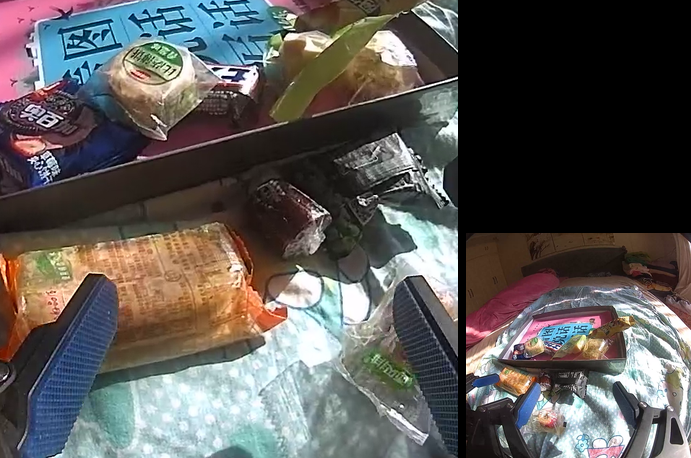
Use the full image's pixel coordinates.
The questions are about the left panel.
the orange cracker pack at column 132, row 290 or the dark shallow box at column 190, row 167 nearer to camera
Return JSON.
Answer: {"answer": "orange cracker pack"}
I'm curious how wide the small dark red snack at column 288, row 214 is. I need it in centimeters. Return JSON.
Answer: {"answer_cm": 3.7}
